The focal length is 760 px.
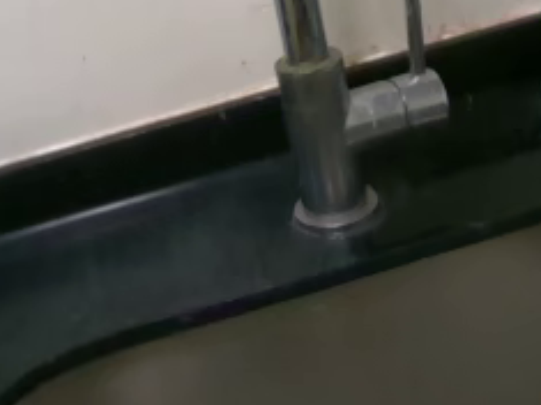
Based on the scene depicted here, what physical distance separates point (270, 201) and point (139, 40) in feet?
0.454

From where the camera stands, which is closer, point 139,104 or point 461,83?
point 139,104

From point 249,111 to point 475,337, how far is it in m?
0.204

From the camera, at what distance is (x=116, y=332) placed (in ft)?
1.313

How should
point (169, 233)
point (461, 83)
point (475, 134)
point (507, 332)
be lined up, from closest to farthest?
point (507, 332), point (169, 233), point (475, 134), point (461, 83)

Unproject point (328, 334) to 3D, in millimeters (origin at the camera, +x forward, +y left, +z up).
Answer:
(419, -30, -71)

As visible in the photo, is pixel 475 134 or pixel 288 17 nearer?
pixel 288 17

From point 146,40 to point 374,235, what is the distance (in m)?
0.198

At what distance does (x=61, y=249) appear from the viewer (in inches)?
19.01

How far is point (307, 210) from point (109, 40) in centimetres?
17.2

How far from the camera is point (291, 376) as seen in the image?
423mm

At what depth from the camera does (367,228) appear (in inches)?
17.41

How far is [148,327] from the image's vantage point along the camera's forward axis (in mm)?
402

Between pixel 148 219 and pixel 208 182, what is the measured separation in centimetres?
5.3

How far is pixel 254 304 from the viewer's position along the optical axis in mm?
408

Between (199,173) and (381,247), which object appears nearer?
(381,247)

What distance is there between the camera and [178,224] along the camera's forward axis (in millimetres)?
484

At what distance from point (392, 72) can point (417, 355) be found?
210 millimetres

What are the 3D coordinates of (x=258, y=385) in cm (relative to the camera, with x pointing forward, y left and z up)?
(42.1, 0.7, -9.9)

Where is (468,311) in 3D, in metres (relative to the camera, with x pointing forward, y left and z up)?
(0.432, -0.108, -0.059)

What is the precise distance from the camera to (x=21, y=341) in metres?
0.408

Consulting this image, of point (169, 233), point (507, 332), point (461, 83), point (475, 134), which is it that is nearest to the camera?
point (507, 332)

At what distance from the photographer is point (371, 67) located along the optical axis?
1.768 feet
